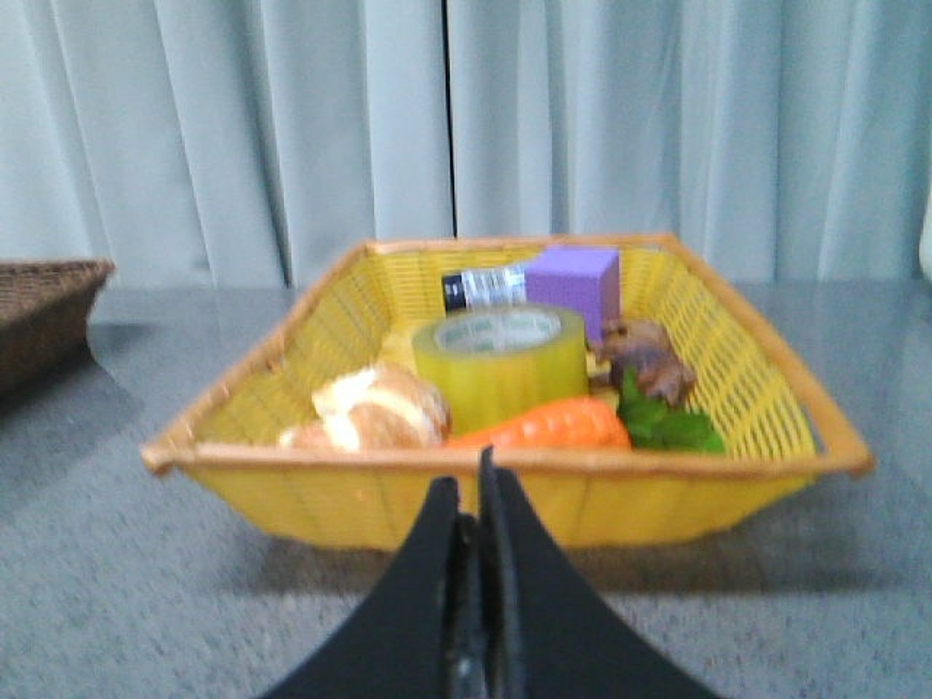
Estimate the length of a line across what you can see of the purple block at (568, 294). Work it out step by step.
Actual size ≈ 7.5 cm
Edges: (527, 294), (619, 294)
Size in the image = 619 − 527 = 92 px
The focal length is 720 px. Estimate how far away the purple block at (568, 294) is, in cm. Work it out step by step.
Depth = focal length × actual size / size in the image = 720 × 7.5 / 92 = 58.7 cm
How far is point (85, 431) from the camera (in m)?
0.48
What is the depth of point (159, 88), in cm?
76.0
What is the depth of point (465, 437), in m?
0.36
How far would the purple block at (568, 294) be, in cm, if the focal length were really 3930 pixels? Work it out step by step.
Depth = focal length × actual size / size in the image = 3930 × 7.5 / 92 = 320.4 cm
